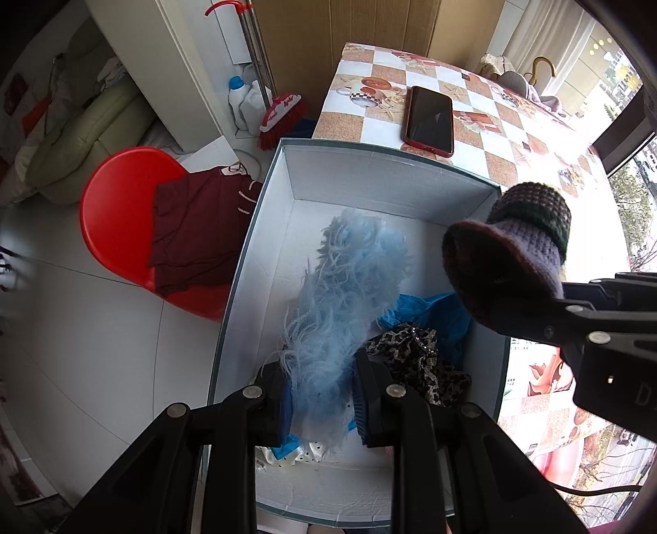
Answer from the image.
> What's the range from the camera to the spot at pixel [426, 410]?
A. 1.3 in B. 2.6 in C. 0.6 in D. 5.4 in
B
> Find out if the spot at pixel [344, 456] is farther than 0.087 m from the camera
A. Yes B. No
A
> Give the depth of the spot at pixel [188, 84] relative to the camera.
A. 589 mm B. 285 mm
A
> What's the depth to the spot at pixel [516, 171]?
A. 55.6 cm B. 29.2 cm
B
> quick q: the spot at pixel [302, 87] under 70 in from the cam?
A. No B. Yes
B
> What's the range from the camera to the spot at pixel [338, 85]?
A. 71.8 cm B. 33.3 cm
B
